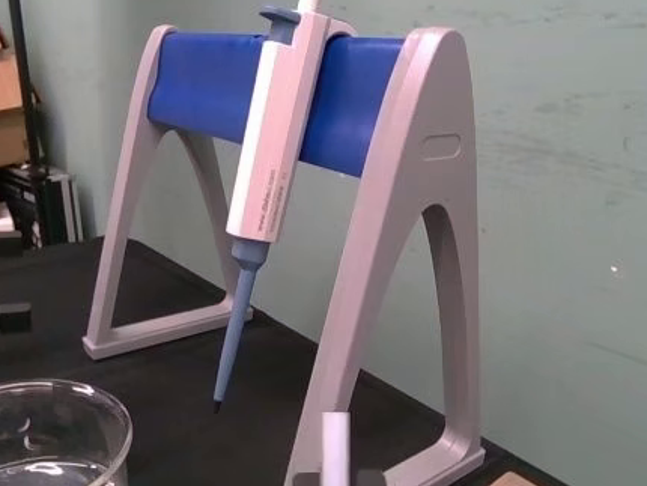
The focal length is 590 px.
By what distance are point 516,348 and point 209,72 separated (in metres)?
0.507

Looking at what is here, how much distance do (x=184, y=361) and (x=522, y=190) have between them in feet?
1.380

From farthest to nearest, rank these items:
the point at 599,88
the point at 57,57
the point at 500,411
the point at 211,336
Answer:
the point at 57,57
the point at 500,411
the point at 599,88
the point at 211,336

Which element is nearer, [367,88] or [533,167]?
[367,88]

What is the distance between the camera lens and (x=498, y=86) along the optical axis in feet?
2.238

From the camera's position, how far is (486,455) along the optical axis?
0.407 metres

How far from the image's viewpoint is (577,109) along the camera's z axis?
62.3 centimetres

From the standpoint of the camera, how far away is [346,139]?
306 mm

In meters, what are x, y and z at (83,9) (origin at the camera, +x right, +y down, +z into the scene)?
(-0.582, -0.564, 1.443)

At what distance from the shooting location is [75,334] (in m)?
0.548

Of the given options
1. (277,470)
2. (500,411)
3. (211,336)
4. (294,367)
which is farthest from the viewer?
(500,411)

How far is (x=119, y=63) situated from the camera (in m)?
1.359

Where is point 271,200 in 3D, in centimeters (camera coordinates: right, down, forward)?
(-2.8, -2.2, 31.8)

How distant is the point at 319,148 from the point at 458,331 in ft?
0.442

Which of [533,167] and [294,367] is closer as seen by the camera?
[294,367]

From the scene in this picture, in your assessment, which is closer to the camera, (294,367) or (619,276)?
(294,367)

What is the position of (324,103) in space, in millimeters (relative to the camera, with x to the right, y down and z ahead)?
(0, -74, 319)

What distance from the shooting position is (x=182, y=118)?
0.434 metres

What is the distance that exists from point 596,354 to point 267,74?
1.706ft

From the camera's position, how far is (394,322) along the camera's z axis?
2.813 feet

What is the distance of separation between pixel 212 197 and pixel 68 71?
1.263m

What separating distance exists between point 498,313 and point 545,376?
9.2cm

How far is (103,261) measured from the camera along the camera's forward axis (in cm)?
50.1
